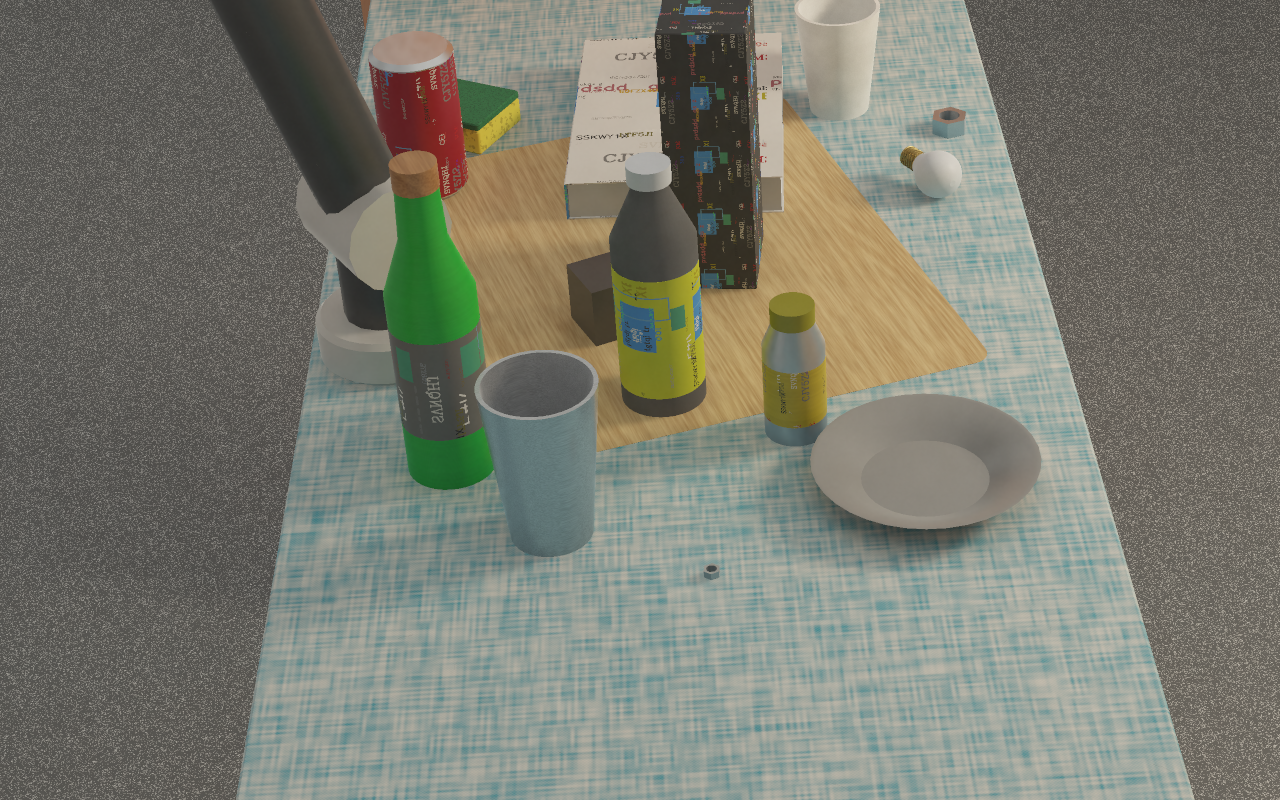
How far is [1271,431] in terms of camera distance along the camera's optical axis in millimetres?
2933

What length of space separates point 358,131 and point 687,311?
250mm

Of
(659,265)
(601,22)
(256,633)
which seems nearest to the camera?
(659,265)

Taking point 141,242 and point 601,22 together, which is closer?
point 601,22

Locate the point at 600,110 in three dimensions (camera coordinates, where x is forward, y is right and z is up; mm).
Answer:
(1995, -32, 234)

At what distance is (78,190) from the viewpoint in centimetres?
361.2

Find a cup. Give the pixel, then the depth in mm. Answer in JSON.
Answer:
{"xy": [543, 447], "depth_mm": 1511}

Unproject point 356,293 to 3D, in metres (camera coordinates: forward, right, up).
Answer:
(1.726, -0.198, 0.074)

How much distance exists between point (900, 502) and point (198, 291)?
1.940m

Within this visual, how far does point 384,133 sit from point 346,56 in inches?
80.13

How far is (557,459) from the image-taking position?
1519 millimetres

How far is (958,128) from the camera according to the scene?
78.07 inches

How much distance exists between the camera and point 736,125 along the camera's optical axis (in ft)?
5.711

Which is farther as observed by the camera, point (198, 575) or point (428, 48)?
point (198, 575)

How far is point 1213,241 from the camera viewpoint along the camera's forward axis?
3.292m

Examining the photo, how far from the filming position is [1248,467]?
2.878 meters

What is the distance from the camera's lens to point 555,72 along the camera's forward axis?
2.126 m

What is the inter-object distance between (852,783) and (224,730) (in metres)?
1.360

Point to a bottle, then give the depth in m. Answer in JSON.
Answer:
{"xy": [434, 334], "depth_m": 1.568}
